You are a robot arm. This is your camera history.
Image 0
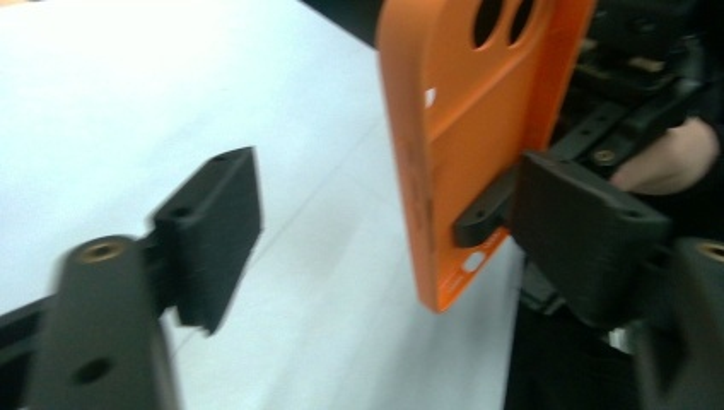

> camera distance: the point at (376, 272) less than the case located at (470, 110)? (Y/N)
N.
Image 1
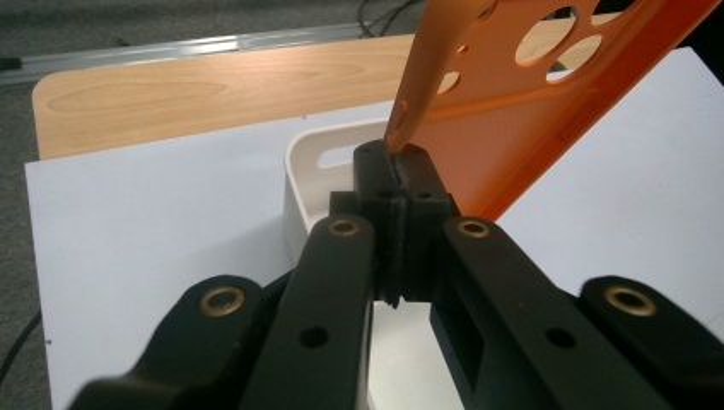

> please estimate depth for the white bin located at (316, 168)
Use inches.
9.5 in.
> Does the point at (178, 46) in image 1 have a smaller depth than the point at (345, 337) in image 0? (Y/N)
N.
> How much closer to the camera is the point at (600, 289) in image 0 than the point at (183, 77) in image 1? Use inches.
10.1 in.
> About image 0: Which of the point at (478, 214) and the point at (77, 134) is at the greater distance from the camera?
The point at (77, 134).
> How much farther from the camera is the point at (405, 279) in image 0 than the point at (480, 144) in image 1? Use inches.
5.8 in.
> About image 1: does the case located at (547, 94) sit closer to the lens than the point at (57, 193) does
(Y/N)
Y.
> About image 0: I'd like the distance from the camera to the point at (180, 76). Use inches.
13.3 in.
